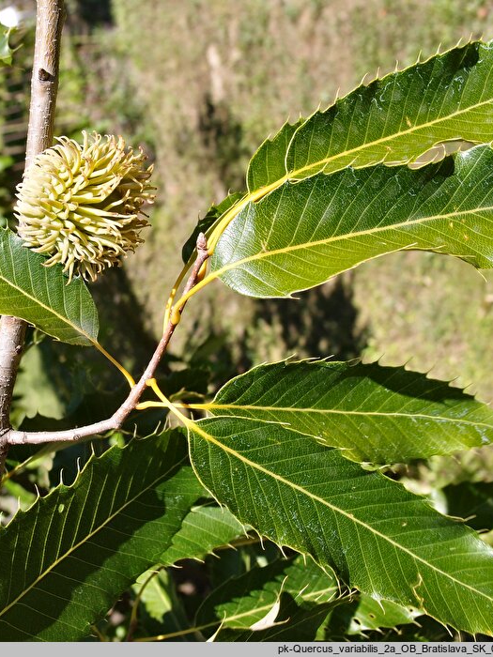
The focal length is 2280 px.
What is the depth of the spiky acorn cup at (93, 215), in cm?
66.1
